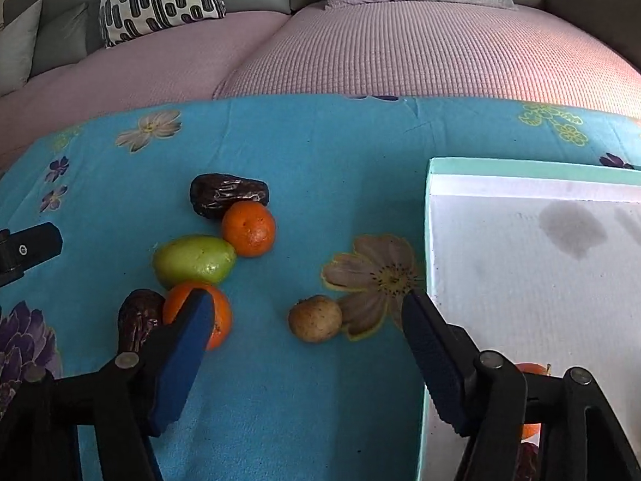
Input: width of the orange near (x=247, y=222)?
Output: 3.4 centimeters.
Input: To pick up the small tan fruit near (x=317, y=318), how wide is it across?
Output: 2.7 centimeters.
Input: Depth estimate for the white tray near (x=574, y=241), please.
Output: 17.1 centimeters.
